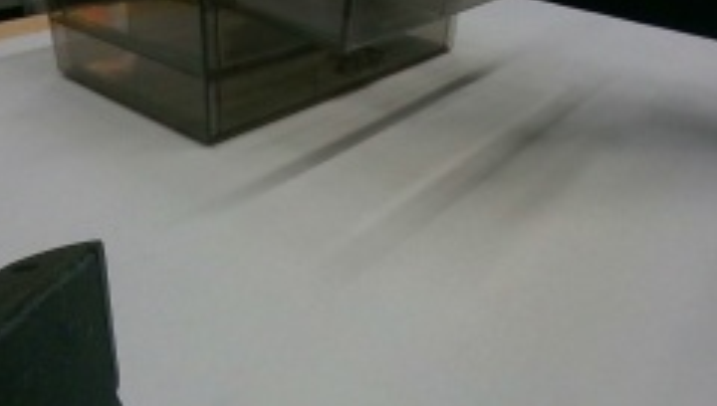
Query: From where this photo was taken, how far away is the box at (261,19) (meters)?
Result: 0.294 m
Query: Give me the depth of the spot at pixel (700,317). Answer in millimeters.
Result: 239 mm
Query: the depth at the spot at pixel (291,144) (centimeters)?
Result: 33.6 cm
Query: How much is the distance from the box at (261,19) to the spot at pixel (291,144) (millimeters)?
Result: 67 mm
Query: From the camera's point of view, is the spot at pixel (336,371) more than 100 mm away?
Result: Yes
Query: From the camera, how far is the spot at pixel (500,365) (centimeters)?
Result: 21.0 cm
